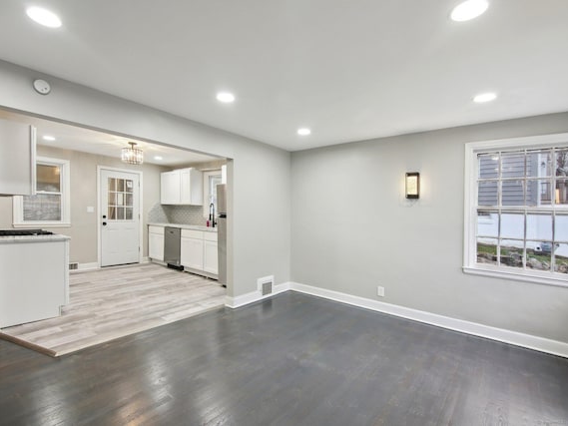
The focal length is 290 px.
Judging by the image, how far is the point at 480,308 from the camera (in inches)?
134

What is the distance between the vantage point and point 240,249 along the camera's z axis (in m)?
4.09

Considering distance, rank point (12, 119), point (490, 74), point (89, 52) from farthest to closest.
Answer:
point (12, 119) > point (490, 74) > point (89, 52)

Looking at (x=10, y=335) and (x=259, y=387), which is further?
(x=10, y=335)

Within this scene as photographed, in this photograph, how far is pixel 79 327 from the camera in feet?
10.2

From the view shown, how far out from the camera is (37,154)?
5207 mm

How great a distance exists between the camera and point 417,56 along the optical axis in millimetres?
1985

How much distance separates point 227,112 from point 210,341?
96.1 inches

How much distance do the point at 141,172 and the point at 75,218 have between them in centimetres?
179

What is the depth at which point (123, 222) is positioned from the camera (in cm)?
653

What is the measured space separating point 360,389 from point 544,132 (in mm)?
3165

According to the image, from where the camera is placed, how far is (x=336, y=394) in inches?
86.2

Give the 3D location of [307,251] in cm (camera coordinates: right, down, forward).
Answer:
(39, 65, 483)

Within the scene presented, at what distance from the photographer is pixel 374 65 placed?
210 centimetres

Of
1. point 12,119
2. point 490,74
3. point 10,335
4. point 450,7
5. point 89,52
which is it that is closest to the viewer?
point 450,7

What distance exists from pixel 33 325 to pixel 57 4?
3.36m

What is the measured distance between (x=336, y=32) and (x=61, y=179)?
6.19 m

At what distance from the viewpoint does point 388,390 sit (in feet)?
7.45

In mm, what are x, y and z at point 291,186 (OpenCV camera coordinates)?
(126, -472, 5020)

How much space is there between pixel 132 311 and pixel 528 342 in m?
4.58

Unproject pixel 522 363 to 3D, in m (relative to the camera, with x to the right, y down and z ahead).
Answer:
(2.22, 1.41, 2.79)

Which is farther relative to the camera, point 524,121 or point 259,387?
point 524,121

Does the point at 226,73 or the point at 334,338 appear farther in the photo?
the point at 334,338
